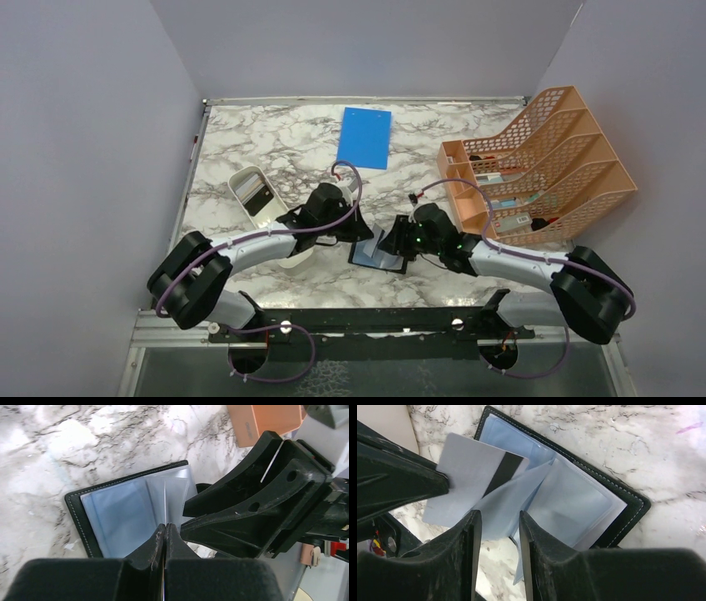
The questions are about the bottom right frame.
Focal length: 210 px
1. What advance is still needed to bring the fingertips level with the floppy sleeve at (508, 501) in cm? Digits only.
1.7
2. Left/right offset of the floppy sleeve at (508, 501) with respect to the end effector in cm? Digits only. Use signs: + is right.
0.7
